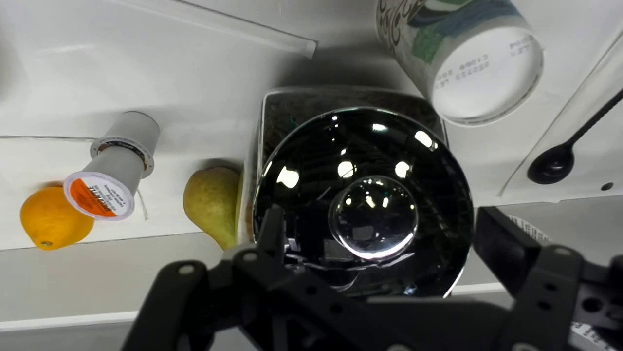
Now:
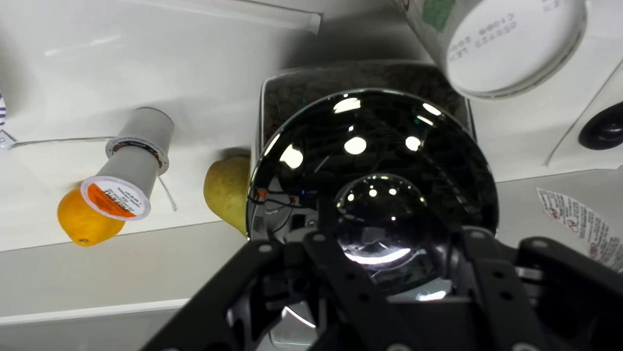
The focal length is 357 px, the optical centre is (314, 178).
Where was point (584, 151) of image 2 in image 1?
[532, 184]
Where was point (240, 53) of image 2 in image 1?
[236, 69]
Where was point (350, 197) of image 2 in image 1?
[348, 201]
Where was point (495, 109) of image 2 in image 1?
[462, 142]
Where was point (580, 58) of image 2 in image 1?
[531, 103]
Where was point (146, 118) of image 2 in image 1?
[135, 121]
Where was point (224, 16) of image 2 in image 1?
[226, 33]
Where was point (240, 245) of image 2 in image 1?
[211, 258]
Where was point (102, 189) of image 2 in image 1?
[87, 186]
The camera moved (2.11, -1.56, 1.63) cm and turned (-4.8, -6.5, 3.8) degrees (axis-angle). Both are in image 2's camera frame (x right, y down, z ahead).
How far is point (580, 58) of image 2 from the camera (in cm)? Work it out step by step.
In image 1: (531, 103)
Lens distortion: small
With the camera's turn undone = (531, 103) rotated by (4.8, 6.5, -3.8) degrees = (590, 46)
Disparity in y = 46 - 58 = -12 px
Pixels from centre = 46 - 178 = -132 px
Depth = (focal length · move down - pixels from centre · move ahead) / disparity = (357 · (-1.56) - (-132) · 1.63) / (-12) = (-556.92 - (-215.16)) / (-12) = -341.76 / (-12) = 28.5 cm
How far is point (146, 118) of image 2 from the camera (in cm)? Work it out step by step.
In image 1: (135, 121)
Lens distortion: small
With the camera's turn undone = (135, 121) rotated by (4.8, 6.5, -3.8) degrees = (177, 104)
Disparity in x = 177 - 146 = 31 px
Pixels from centre = 177 - 314 = -137 px
Depth = (focal length · move right - pixels from centre · move ahead) / disparity = (357 · 2.11 - (-137) · 1.63) / 31 = (753.27 - (-223.31)) / 31 = 976.58 / 31 = 31.5 cm
